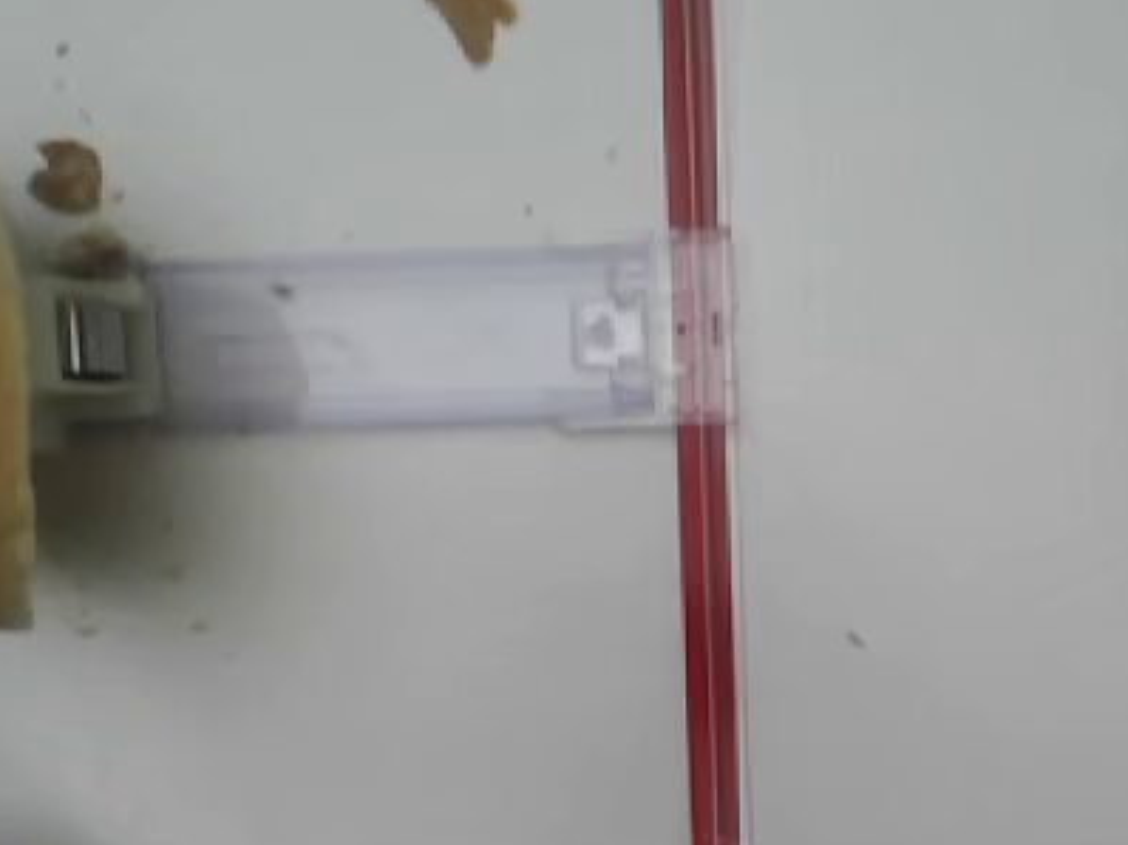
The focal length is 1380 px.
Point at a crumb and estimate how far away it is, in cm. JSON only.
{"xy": [69, 182], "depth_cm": 27.5}
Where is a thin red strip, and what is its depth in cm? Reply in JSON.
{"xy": [692, 154], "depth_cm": 27.3}
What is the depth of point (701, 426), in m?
0.278
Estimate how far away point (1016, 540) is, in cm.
28.0
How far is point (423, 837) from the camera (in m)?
0.286
